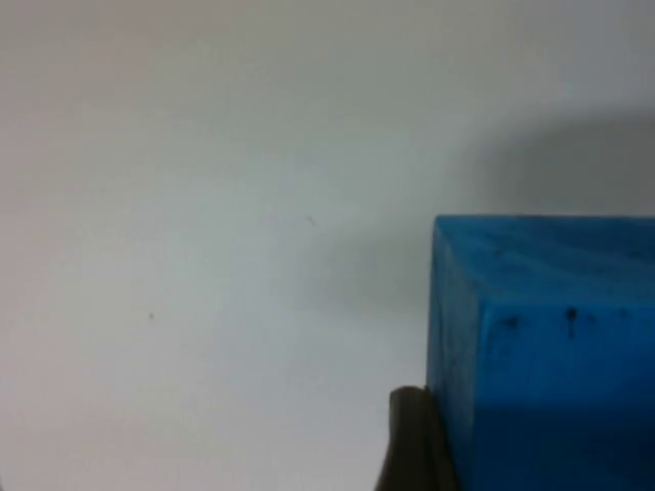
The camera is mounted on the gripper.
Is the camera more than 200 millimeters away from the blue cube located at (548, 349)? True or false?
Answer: false
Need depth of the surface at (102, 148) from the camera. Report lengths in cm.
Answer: approximately 15.3 centimeters
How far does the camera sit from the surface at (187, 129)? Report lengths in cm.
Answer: approximately 15.0 centimeters
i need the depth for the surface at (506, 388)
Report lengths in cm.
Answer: approximately 8.2 centimeters
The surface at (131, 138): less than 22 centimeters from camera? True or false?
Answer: true
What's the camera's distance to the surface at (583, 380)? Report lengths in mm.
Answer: approximately 81 millimeters
